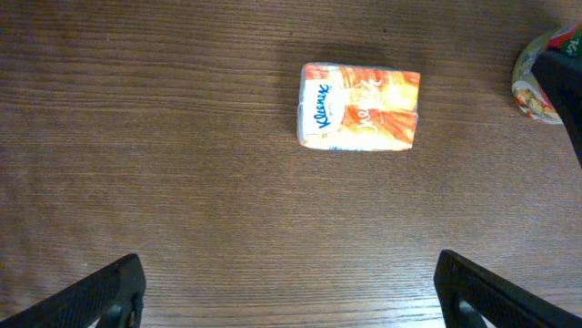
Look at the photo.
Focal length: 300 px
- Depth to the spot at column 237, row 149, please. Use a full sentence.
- Seen from the camera, the spot at column 237, row 149 lies at a depth of 21.1 centimeters.
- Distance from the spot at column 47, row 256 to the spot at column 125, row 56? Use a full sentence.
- The segment joining the spot at column 125, row 56 and the spot at column 47, row 256 has a length of 15.3 centimeters.
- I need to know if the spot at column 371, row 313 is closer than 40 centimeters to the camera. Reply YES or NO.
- YES.
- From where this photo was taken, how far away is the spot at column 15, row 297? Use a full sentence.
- The distance from the camera to the spot at column 15, row 297 is 21.1 centimeters.
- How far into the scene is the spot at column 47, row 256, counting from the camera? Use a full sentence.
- The distance from the camera to the spot at column 47, row 256 is 21.0 centimeters.
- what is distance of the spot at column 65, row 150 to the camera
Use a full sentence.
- Seen from the camera, the spot at column 65, row 150 lies at a depth of 20.4 centimeters.
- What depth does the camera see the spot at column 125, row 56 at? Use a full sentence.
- The photo places the spot at column 125, row 56 at a depth of 20.1 centimeters.
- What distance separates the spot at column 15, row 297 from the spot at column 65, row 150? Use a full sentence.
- The real-world distance between the spot at column 15, row 297 and the spot at column 65, row 150 is approximately 11.3 centimeters.
